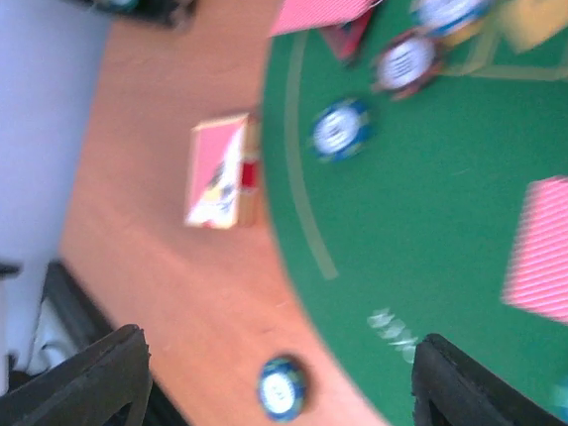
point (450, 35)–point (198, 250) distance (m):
0.268
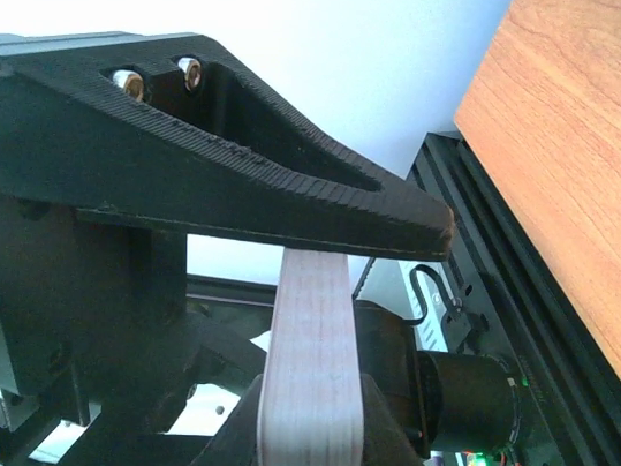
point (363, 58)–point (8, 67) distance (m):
0.434
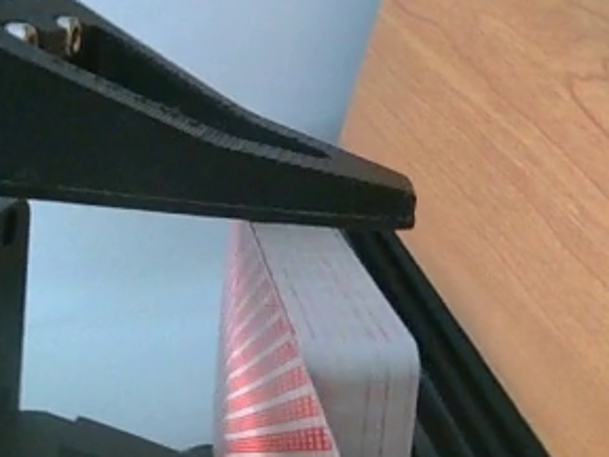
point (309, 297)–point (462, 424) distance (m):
0.284
